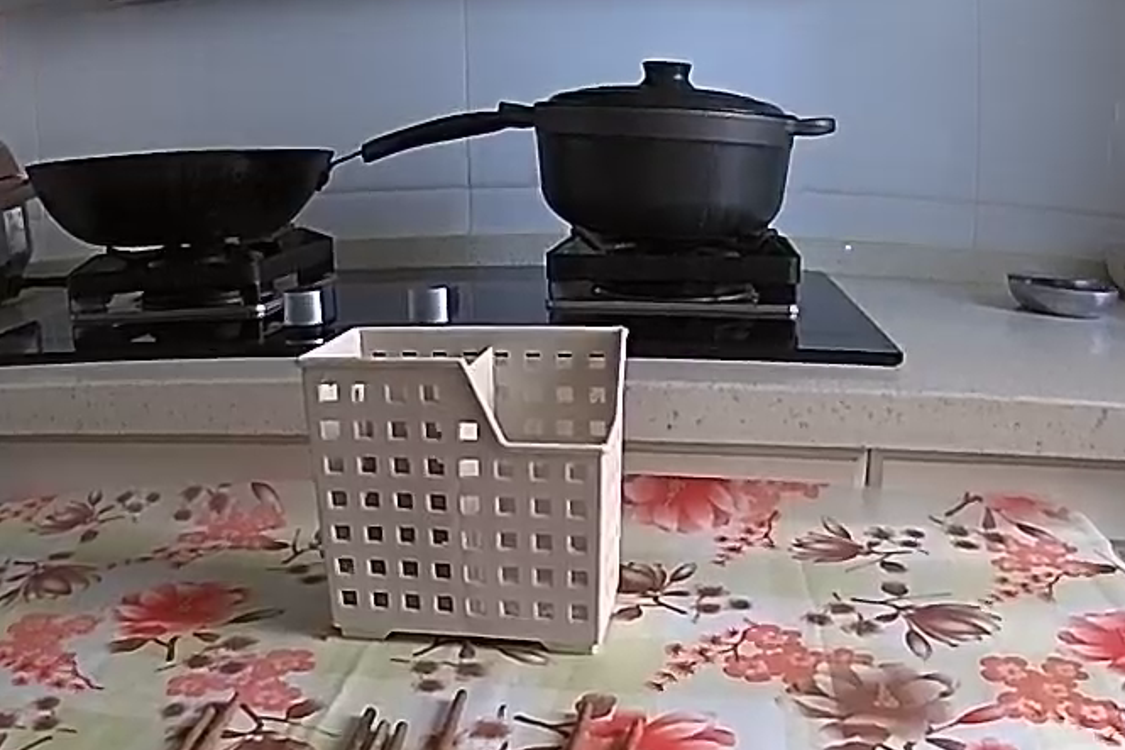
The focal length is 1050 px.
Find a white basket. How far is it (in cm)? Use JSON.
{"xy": [462, 442], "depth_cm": 48.7}
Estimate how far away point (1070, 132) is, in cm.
105.8
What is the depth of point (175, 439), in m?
0.721
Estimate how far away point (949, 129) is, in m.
1.089
